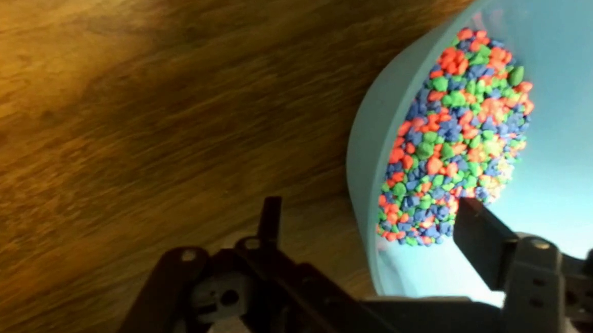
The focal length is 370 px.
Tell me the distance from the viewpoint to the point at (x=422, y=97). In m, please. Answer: 0.190 m
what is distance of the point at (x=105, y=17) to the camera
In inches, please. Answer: 5.3 in
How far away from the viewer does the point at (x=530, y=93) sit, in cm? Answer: 21.9 cm
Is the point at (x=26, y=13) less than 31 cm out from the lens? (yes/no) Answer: yes
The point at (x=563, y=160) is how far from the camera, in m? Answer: 0.220 m
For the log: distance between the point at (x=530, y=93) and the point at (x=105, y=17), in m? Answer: 0.222 m
